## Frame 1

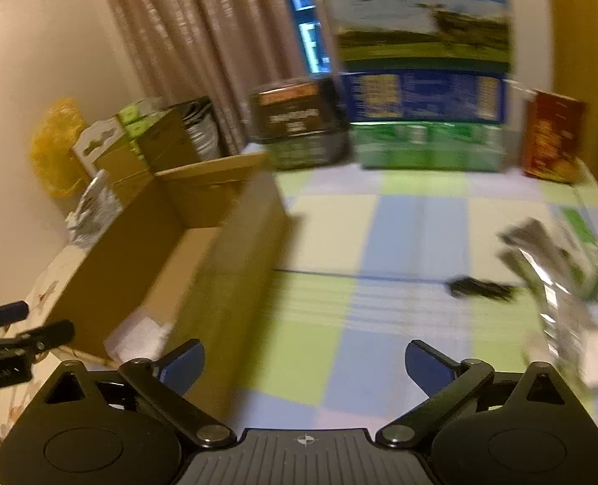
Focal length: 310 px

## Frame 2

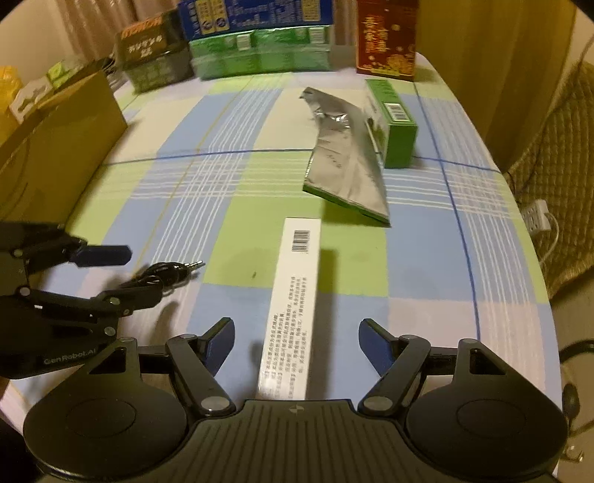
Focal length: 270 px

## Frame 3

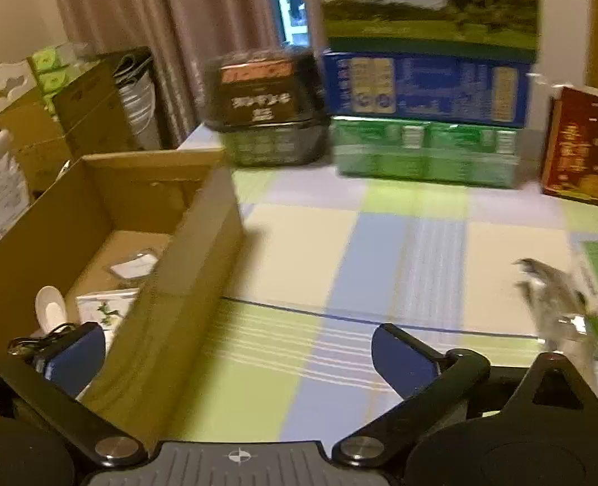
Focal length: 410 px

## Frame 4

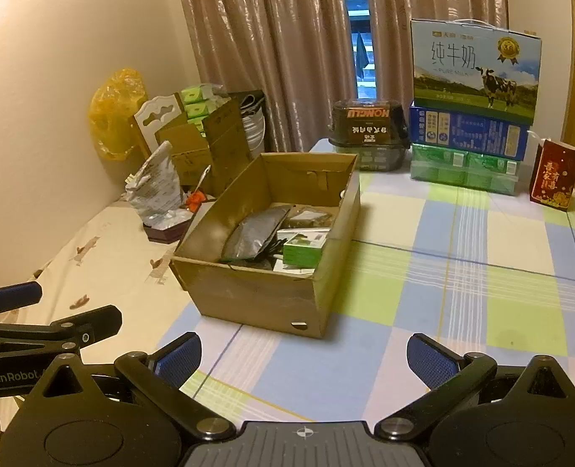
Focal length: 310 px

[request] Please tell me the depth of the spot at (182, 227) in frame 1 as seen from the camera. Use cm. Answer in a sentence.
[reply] The distance between the lens and the spot at (182, 227) in frame 1 is 55.8 cm.
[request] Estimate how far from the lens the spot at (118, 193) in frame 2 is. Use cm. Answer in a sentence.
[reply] The camera sees the spot at (118, 193) in frame 2 at a depth of 30.2 cm.
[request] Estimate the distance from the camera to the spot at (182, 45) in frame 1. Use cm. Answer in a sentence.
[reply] The range from the camera to the spot at (182, 45) in frame 1 is 140.7 cm.
